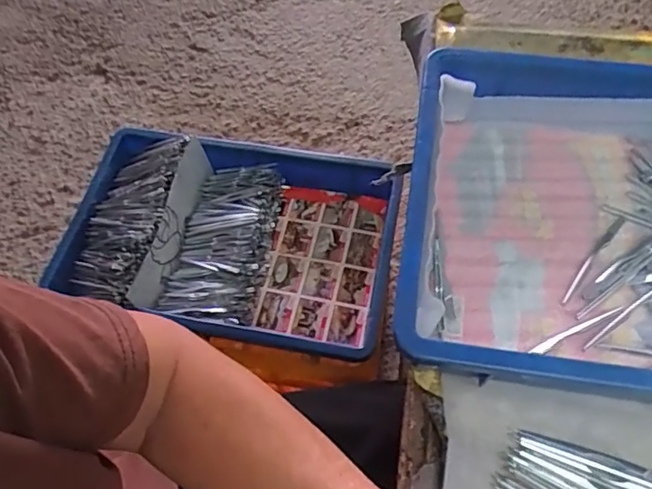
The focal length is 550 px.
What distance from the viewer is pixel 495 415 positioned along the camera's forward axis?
399 mm

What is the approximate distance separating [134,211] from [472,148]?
0.43 meters

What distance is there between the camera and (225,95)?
1.22 metres

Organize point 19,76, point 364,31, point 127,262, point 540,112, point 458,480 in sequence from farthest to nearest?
point 364,31 > point 19,76 > point 127,262 > point 540,112 > point 458,480

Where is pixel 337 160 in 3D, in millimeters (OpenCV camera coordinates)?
(16, -116, 763)

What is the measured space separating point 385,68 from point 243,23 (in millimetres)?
361

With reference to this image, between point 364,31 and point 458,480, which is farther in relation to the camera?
point 364,31

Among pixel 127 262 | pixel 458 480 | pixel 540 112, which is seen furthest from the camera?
pixel 127 262

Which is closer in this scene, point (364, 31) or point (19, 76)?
point (19, 76)

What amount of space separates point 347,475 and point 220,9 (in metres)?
1.22

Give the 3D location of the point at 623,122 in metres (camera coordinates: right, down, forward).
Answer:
(0.270, -0.111, 0.501)

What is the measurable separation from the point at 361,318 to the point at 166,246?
0.880 ft

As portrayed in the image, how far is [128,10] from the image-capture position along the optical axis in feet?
4.21

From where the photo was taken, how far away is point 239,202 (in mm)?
760

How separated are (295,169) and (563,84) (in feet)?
1.28

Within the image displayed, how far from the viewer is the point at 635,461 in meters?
0.38

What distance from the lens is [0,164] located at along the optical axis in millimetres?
1096

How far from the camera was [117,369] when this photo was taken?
275 millimetres

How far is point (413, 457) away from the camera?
1.342 feet

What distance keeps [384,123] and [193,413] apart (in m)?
0.99

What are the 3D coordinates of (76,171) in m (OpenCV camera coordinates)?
(-0.502, -0.146, 1.108)

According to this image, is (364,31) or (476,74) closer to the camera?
(476,74)

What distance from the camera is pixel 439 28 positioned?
594 mm
